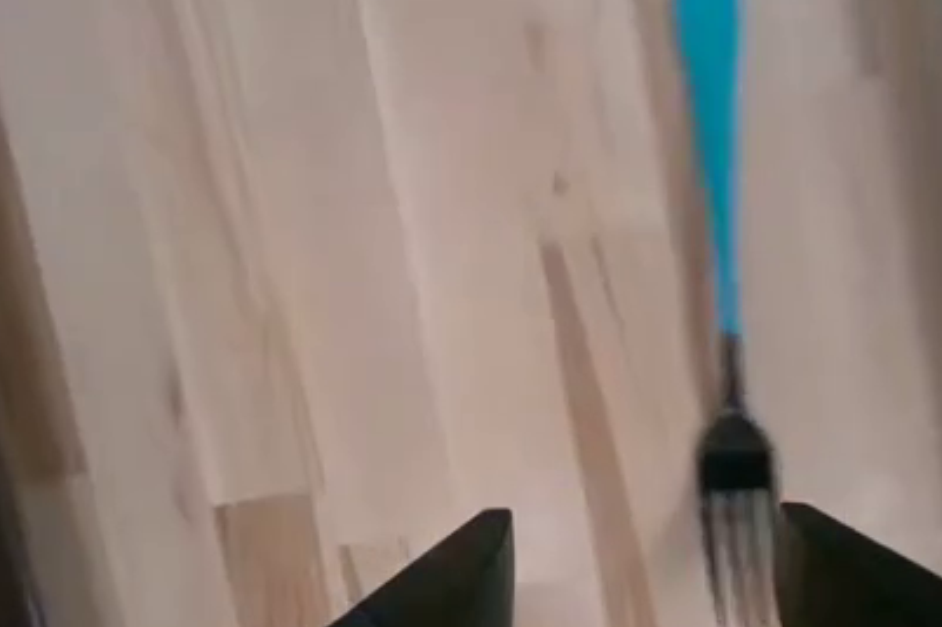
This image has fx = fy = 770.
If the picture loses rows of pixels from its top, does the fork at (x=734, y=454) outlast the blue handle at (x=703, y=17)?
yes
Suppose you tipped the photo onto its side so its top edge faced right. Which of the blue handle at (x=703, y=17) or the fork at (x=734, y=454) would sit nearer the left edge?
the fork
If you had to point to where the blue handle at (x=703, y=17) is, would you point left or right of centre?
right
